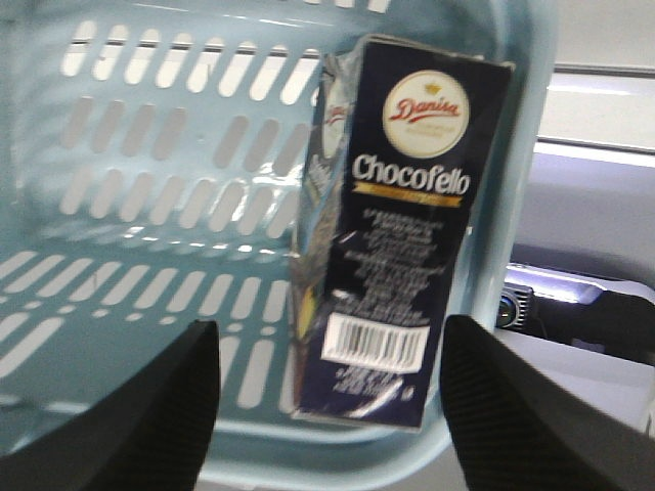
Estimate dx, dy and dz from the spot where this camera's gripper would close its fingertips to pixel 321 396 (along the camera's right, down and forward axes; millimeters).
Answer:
(-2, 21, 35)

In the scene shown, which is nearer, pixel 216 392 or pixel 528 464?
pixel 528 464

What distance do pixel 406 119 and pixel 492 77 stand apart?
0.95 inches

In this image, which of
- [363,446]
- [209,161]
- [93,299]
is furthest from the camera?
[209,161]

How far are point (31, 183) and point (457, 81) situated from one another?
0.271m

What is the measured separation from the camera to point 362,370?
0.152 m

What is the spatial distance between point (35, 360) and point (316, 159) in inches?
5.65

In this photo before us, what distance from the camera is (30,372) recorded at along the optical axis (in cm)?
20.3

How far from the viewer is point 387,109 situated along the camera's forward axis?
0.132 m

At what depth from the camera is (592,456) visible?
65 mm

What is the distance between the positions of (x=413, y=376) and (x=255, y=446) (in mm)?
69

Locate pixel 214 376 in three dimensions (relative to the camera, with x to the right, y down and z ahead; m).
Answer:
(-0.025, 0.032, 0.111)

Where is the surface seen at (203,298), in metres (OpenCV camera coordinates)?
(-0.066, 0.037, 0.267)

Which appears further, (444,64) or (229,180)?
(229,180)

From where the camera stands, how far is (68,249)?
0.987 ft

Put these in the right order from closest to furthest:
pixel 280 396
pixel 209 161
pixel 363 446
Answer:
pixel 363 446 < pixel 280 396 < pixel 209 161

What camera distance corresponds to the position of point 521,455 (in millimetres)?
77

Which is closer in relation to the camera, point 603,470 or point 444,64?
point 603,470

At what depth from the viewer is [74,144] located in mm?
295

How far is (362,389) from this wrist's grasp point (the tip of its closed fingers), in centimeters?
4.0

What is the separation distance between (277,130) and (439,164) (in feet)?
0.548

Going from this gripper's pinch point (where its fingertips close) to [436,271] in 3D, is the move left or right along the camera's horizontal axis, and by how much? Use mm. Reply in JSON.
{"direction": "right", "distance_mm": 31}

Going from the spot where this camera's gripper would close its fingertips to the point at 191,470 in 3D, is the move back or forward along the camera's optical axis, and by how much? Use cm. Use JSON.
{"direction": "back", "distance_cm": 2.3}

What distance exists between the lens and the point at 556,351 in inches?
31.60

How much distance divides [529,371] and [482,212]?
0.074 metres

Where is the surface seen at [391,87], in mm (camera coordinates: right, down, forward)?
(16, -36, 131)

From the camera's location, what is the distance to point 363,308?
147 millimetres
